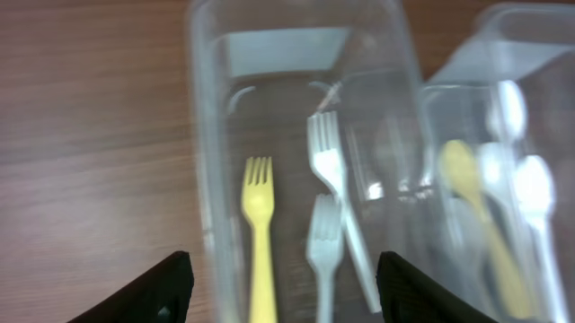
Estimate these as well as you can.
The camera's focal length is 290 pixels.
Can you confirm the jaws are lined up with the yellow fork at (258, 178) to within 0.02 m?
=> no
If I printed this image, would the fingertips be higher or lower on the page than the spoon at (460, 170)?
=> In the image, the fingertips appear lower than the spoon at (460, 170).
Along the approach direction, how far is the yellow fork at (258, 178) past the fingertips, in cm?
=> Close to 14.4 cm.
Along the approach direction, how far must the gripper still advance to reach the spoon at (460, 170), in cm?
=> Approximately 16.0 cm.
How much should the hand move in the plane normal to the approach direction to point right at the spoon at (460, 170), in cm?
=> To line the gripper up with the spoon at (460, 170) in its own frame, it should move 15.5 cm to the right and 4.8 cm down.
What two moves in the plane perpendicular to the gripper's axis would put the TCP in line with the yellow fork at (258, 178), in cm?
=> To line the gripper up with the yellow fork at (258, 178) in its own frame, it should move 2.4 cm to the left and 4.9 cm down.
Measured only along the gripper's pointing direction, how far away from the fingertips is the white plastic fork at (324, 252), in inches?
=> The white plastic fork at (324, 252): 4.5 in.
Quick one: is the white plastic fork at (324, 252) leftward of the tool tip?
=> no
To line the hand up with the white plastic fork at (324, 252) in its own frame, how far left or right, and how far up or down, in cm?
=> It's 3.1 cm to the right and 10.2 cm down in the gripper's frame.
